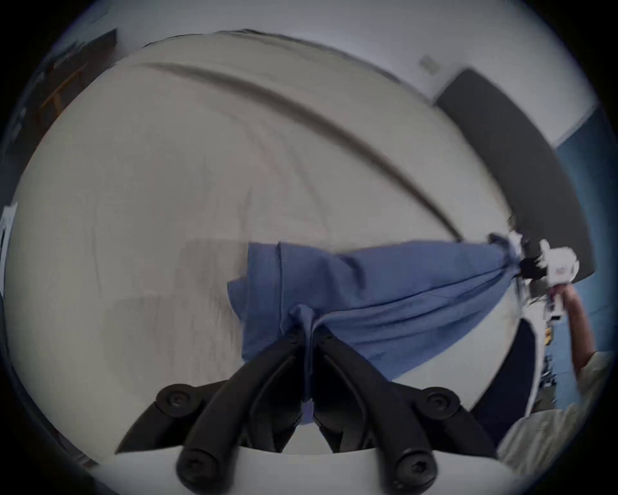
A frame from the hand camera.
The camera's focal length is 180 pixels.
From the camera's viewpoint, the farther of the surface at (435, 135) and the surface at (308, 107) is the surface at (435, 135).
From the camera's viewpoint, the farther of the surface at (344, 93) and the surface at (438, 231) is the surface at (344, 93).
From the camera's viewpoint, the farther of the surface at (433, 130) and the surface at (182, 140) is the surface at (433, 130).
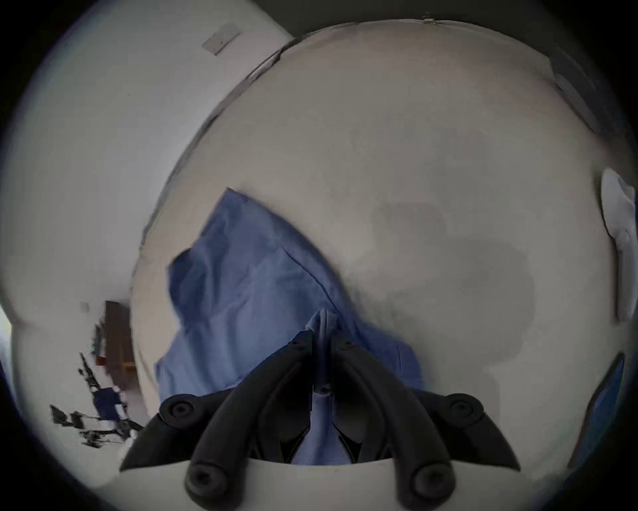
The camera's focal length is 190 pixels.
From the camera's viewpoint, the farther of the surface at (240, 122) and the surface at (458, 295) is the surface at (240, 122).
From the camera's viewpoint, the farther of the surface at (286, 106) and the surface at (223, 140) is the surface at (223, 140).
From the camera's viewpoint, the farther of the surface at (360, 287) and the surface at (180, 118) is the surface at (180, 118).
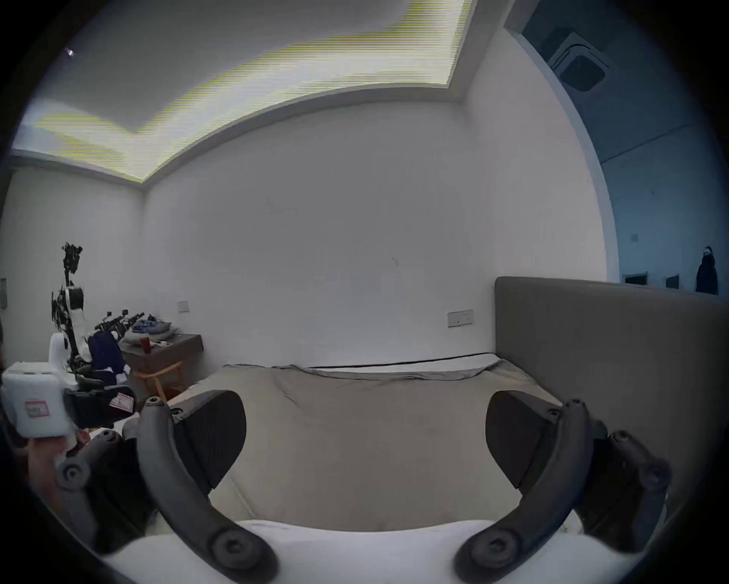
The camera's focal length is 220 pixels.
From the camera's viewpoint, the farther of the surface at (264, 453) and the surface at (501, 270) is the surface at (501, 270).
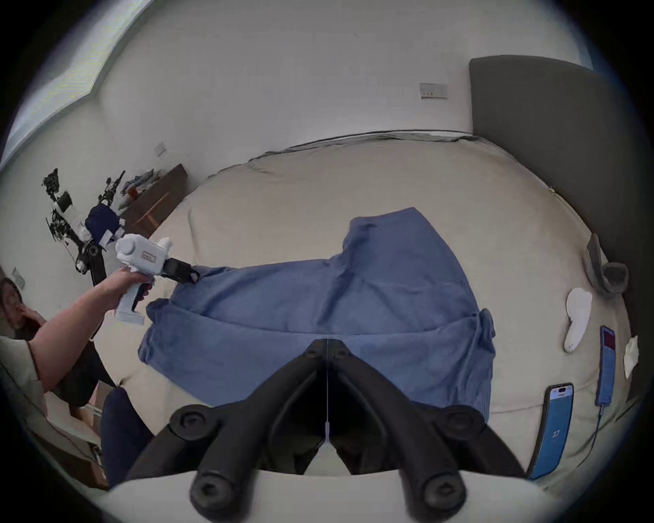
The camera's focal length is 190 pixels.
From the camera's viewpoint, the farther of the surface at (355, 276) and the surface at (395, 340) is the surface at (355, 276).
